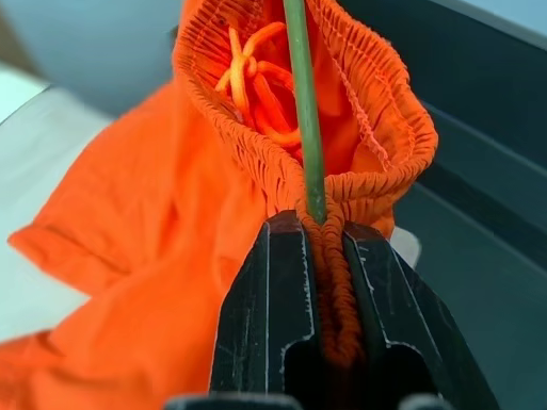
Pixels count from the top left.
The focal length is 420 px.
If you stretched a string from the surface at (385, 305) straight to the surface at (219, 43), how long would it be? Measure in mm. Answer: ~122 mm
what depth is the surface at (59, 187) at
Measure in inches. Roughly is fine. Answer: ~12 in
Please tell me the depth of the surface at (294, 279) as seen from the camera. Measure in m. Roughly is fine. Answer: ~0.07 m
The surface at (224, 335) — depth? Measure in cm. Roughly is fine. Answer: ~7 cm
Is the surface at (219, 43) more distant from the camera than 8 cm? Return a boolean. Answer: true
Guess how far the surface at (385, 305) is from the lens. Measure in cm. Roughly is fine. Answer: ~6 cm
